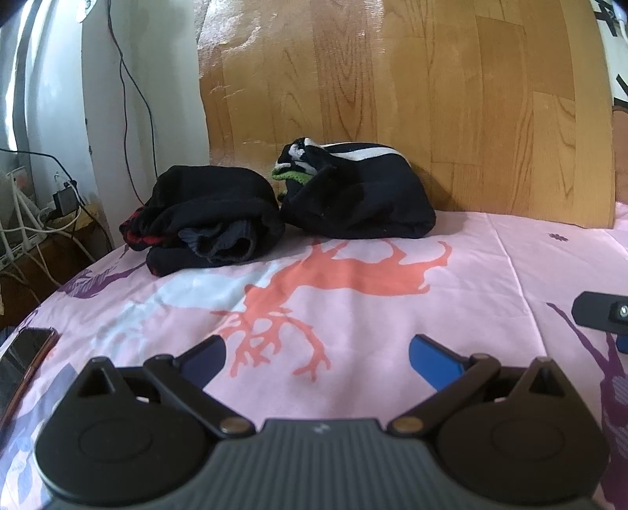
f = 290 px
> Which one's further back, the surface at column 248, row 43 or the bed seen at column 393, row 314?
the surface at column 248, row 43
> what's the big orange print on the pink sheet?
it's a deer-like animal with large branching antlers.
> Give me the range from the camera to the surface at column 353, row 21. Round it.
33 cm
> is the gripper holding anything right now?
no, its jaws are open and it isn't holding anything.
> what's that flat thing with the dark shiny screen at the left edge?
it looks like a smartphone.
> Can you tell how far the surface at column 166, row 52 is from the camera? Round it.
39 cm
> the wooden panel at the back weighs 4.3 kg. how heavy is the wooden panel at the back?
it weighs 4.3 kg.
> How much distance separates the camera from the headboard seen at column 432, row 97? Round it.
36 cm
